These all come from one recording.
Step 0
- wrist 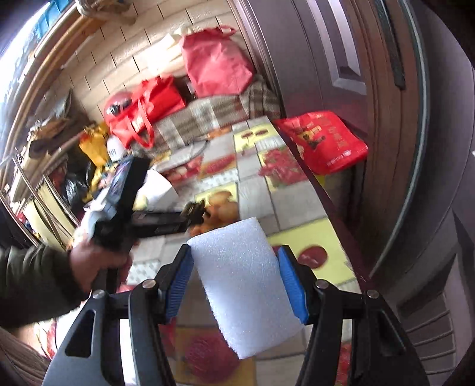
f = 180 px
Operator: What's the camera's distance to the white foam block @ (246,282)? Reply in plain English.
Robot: Looking through the camera, the white foam block @ (246,282) is about 4.1 in away.
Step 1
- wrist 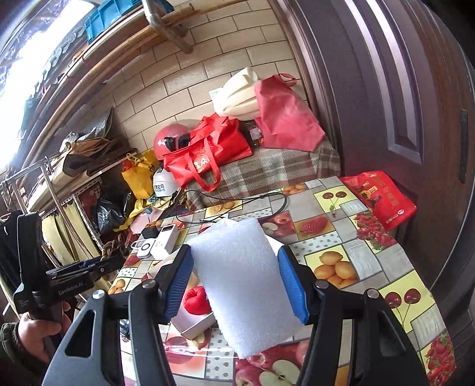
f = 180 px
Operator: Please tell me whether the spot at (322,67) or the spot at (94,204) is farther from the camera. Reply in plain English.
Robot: Given the spot at (322,67) and the spot at (94,204), the farther one from the lens is the spot at (94,204).
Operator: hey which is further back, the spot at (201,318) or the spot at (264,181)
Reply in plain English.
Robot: Between the spot at (201,318) and the spot at (264,181), the one lying at greater depth is the spot at (264,181).
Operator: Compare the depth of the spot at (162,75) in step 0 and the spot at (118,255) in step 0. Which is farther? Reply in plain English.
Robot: Measured from the camera, the farther of the spot at (162,75) in step 0 and the spot at (118,255) in step 0 is the spot at (162,75) in step 0.
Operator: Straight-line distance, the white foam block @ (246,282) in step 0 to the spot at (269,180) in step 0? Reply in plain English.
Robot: The Euclidean distance from the white foam block @ (246,282) in step 0 to the spot at (269,180) in step 0 measures 10.2 in.
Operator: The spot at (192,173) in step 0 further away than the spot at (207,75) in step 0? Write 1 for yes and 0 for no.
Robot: 0
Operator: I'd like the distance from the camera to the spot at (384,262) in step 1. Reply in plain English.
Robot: The spot at (384,262) in step 1 has a depth from the camera of 10.8 in.
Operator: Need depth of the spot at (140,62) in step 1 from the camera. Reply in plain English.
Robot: From the look of it, the spot at (140,62) in step 1 is 32.4 in from the camera.
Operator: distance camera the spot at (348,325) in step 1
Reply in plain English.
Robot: The spot at (348,325) in step 1 is at a depth of 8.4 in.
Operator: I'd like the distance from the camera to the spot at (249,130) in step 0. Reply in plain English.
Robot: The image puts the spot at (249,130) in step 0 at a depth of 21.5 in.
